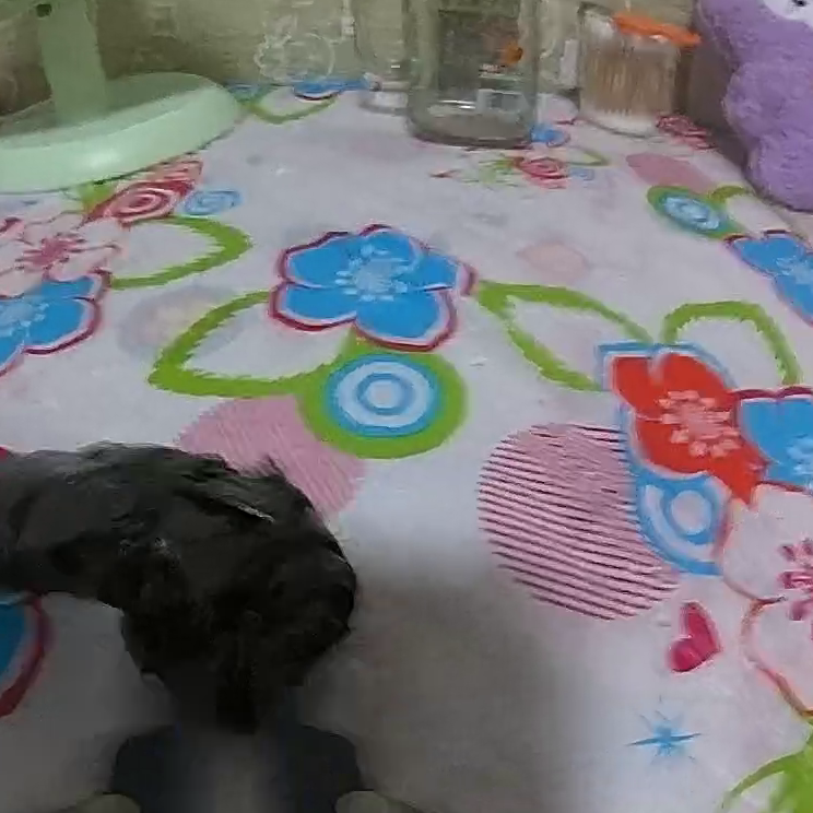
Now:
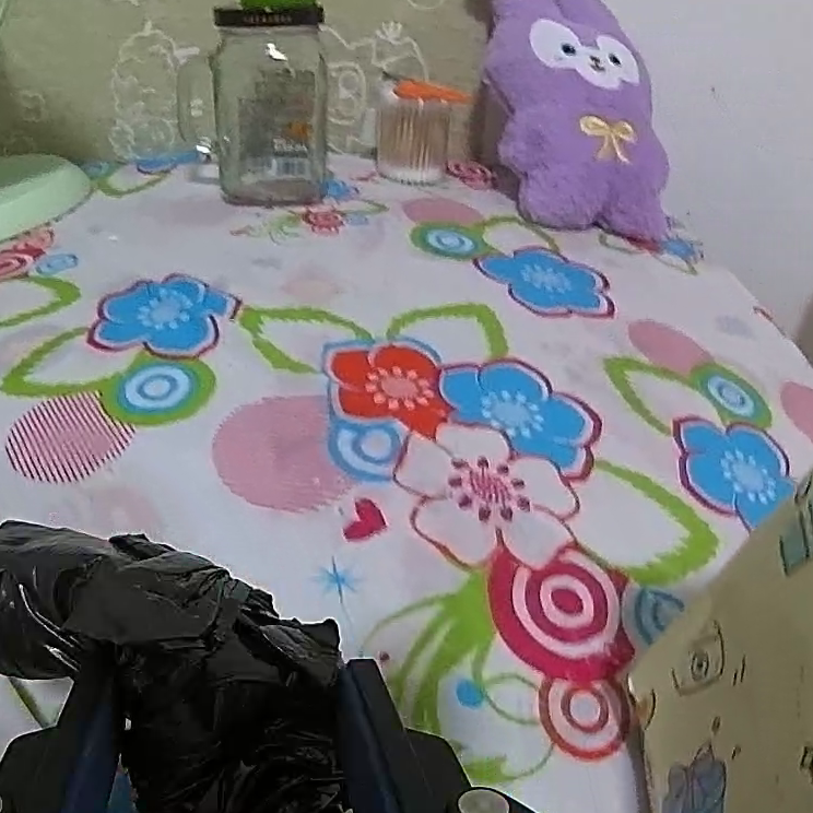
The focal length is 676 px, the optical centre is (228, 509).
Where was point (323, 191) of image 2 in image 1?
[531, 134]
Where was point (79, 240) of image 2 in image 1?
[236, 173]
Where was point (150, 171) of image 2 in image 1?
[309, 96]
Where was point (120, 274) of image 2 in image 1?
[301, 220]
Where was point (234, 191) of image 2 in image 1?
[425, 125]
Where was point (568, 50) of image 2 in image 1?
[798, 1]
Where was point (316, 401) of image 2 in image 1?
[608, 436]
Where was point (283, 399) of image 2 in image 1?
[565, 429]
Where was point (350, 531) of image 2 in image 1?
[677, 657]
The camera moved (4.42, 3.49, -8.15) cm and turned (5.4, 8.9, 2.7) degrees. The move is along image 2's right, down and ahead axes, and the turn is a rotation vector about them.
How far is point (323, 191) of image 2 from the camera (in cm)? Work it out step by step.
In image 1: (531, 134)
Lens distortion: too large to triangulate
Estimated depth ≈ 43.0 cm
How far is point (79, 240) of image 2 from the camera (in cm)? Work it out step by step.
In image 1: (236, 173)
Lens distortion: too large to triangulate
Estimated depth ≈ 40.5 cm
